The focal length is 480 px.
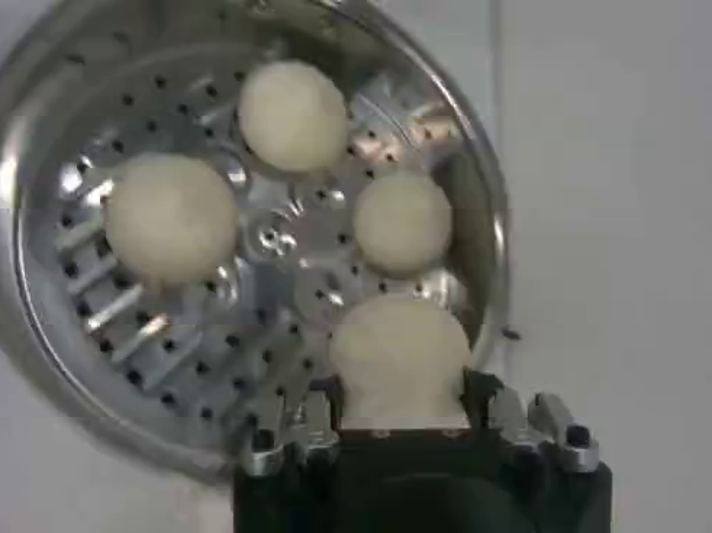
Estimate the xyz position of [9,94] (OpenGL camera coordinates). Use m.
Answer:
(-0.163, 0.081, -0.236)

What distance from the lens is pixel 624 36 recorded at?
1.644ft

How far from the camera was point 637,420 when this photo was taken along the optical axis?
1.371 ft

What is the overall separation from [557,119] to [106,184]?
484 mm

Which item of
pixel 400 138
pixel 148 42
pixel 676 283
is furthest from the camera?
pixel 676 283

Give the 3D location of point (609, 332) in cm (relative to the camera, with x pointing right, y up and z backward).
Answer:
(25.3, -6.5, -46.0)

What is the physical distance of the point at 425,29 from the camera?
0.617 m

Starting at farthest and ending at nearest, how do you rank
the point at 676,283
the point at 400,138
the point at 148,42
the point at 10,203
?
1. the point at 676,283
2. the point at 400,138
3. the point at 148,42
4. the point at 10,203

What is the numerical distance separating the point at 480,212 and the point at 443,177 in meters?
0.047

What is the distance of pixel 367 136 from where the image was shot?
373 mm

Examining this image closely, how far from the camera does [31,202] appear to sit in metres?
0.278

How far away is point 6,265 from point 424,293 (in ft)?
0.819

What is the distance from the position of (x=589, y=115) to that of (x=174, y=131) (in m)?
0.433

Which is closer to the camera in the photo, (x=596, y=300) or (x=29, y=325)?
(x=29, y=325)

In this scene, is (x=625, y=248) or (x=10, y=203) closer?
(x=10, y=203)

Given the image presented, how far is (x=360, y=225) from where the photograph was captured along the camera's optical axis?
345 mm

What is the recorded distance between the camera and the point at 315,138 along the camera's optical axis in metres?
0.320

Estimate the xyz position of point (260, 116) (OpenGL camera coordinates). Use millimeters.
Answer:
(-61, 96, -313)

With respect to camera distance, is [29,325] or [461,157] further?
[461,157]

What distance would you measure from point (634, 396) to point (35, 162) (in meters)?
0.498

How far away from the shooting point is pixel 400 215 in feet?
1.084

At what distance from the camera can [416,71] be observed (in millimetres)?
338

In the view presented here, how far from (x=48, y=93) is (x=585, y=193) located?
47.7cm
